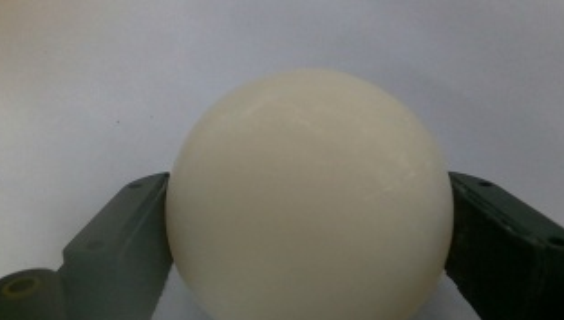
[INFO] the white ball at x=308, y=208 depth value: 2.8 inches
